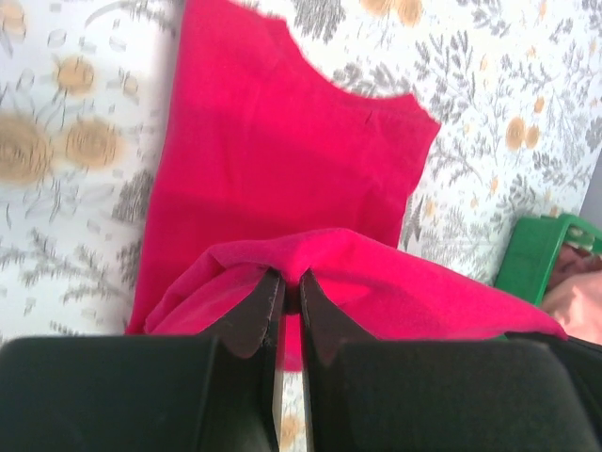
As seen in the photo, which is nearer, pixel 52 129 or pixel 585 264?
pixel 52 129

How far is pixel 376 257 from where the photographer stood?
0.573 ft

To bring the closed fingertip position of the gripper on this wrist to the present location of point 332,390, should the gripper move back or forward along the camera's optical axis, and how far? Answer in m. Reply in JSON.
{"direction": "back", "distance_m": 0.101}

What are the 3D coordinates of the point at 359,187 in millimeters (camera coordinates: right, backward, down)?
(58, -323, -36)

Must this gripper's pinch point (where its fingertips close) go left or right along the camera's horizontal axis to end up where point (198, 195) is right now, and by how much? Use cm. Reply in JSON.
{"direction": "left", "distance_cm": 6.3}

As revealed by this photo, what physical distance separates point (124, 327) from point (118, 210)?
0.084 meters

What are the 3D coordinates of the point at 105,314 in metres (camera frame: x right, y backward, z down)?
(-0.128, -0.250, 0.058)

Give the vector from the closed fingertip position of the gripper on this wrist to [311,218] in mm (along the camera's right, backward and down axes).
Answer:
(16, -155, -27)

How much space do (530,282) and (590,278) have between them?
61 mm

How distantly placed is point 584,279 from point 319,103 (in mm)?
371

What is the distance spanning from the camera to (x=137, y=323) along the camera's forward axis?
0.823ft

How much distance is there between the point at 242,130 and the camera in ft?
0.855

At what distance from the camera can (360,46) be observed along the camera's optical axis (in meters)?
0.303

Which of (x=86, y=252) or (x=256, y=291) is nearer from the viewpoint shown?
(x=256, y=291)

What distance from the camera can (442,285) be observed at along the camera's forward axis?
203 millimetres

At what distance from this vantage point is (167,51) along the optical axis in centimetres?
23.2

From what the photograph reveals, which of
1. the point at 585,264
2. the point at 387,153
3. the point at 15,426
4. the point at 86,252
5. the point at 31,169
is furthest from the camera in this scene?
the point at 585,264

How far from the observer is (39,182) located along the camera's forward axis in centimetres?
21.3

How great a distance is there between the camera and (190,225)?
10.04 inches

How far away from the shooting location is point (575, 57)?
472 mm

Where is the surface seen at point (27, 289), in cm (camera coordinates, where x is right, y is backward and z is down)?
(-16.3, -22.3, 3.7)

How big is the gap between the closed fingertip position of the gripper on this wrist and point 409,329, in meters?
0.096

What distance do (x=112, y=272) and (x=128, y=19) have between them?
0.158 m

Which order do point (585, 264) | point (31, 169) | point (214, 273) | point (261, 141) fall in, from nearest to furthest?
point (214, 273) < point (31, 169) < point (261, 141) < point (585, 264)

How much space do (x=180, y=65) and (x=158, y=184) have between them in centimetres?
7.6

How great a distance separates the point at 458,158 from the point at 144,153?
12.65 inches
